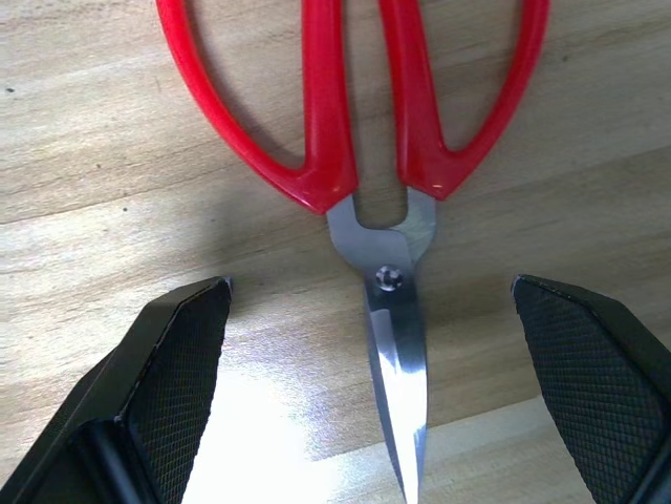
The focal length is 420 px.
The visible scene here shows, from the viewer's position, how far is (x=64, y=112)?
100 millimetres

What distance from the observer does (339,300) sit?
10.9 cm

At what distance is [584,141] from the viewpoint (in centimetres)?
10.8

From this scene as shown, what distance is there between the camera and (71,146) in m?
0.10

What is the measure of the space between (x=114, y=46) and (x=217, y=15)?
0.03 m

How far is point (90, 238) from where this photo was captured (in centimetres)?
10.4

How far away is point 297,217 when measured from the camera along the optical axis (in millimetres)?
105

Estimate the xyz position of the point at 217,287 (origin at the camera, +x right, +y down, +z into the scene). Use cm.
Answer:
(-2.7, 0.8, 9.4)

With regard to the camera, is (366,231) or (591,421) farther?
(366,231)

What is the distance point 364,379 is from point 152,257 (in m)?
0.06

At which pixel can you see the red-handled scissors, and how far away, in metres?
(330, 126), 0.100 metres

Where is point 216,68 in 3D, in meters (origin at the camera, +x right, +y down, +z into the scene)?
(-0.029, -0.045, 0.101)

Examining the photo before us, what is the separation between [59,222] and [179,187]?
32mm

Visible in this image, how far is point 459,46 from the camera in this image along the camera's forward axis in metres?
0.10

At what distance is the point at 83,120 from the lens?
10.1 centimetres

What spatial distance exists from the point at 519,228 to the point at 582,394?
0.05m
